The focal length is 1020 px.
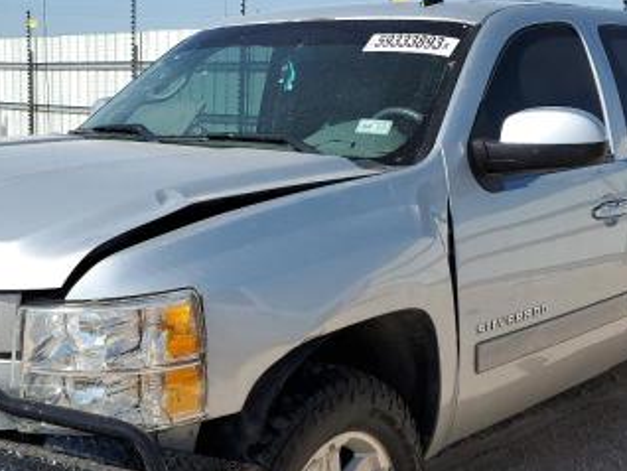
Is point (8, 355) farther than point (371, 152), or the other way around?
point (371, 152)

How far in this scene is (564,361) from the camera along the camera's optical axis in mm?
3764

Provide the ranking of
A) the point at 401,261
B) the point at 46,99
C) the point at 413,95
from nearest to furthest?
the point at 401,261, the point at 413,95, the point at 46,99

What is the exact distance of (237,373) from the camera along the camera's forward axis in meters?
2.39

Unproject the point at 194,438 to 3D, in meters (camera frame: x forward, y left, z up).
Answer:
(2.42, 0.29, -0.49)

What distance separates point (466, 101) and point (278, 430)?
1363 millimetres

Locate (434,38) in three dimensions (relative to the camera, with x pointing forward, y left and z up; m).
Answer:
(3.55, -0.42, 0.68)

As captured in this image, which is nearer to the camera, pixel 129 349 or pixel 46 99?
pixel 129 349

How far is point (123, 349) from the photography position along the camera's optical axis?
225 centimetres

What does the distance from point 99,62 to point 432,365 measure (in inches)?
627

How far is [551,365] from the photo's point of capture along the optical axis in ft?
12.1

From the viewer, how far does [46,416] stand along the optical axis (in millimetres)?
2178

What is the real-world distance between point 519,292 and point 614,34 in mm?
1535

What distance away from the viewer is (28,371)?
228 centimetres

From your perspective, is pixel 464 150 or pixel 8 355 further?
pixel 464 150

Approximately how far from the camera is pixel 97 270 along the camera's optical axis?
89.4 inches

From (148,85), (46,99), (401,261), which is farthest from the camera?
(46,99)

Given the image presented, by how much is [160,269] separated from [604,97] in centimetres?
239

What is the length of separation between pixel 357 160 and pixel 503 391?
95 centimetres

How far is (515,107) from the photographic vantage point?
11.7ft

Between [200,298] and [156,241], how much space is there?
0.18 metres

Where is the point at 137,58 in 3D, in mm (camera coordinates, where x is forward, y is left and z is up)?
(16857, 2924, 2934)

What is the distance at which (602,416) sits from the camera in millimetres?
5001
